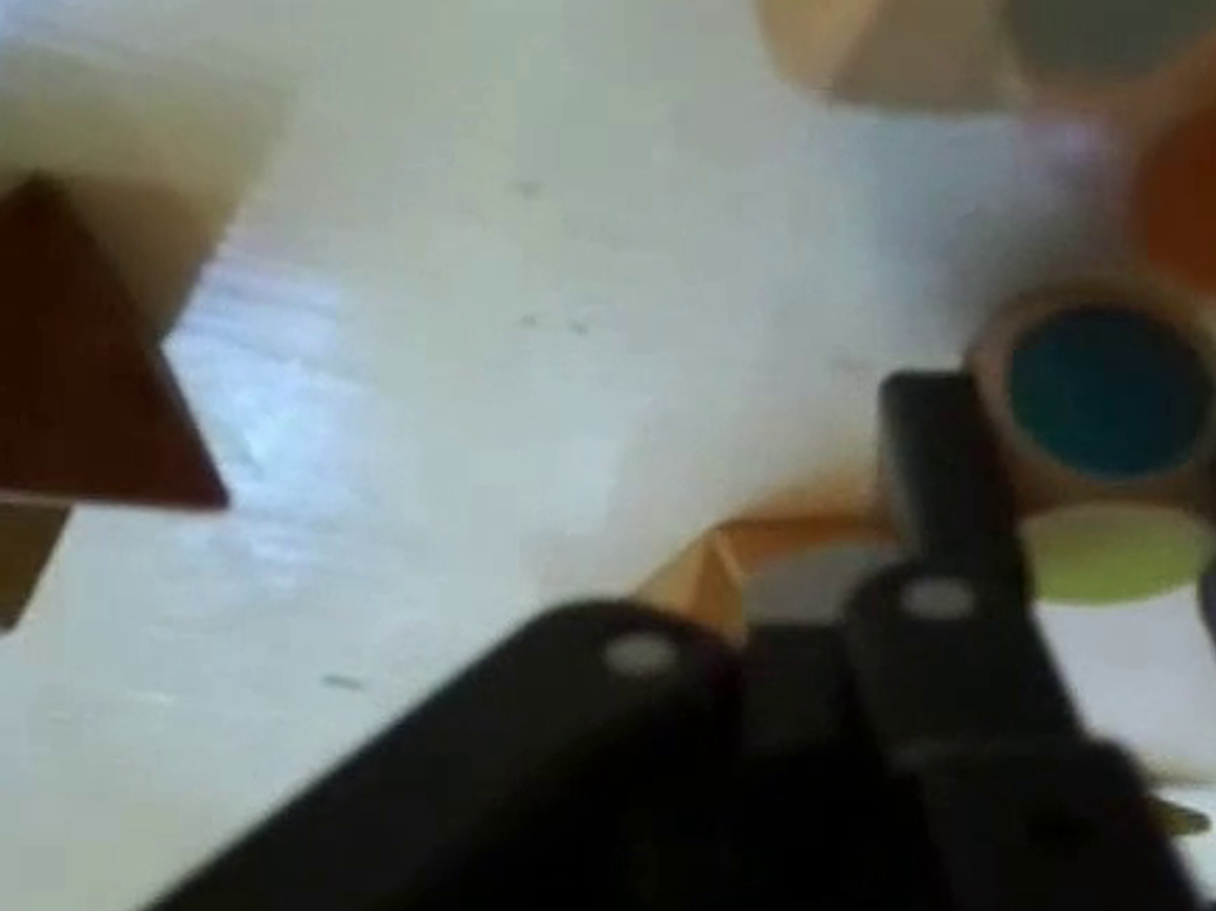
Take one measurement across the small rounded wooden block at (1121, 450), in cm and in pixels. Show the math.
Physical span ≈ 2.5 cm
Endpoints: (1073, 289), (1164, 592)
Apparent span = √((1164 - 1073)² + (592 - 289)²) = 316 px
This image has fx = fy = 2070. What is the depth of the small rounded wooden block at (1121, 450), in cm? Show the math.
Distance from the camera = focal length × physical span / apparent span = 2070 × 2.5 / 316 = 16.4 cm
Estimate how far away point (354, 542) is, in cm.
20.6
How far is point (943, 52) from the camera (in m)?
0.107
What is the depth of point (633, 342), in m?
0.175
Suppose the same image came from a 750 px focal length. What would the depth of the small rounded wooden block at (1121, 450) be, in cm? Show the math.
Distance from the camera = focal length × physical span / apparent span = 750 × 2.5 / 316 = 5.9 cm
